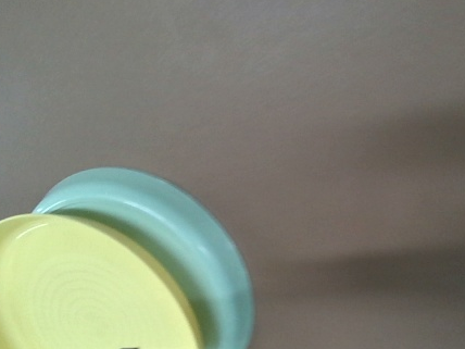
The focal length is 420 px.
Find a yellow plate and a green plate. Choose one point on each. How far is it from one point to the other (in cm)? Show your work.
Yellow plate: at (73, 319), depth ≈ 29.9 cm
Green plate: at (197, 249), depth ≈ 25.8 cm
Offset in the image plane ≈ 11.1 cm
Depth offset = 29.9 − 25.8 = 4.1 cm
Total distance = √(offset in the image plane² + depth offset²) = √(11.1² + 4.1²) = 11.8 cm
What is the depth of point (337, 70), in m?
0.220
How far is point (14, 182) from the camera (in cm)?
30.2
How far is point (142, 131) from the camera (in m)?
0.262
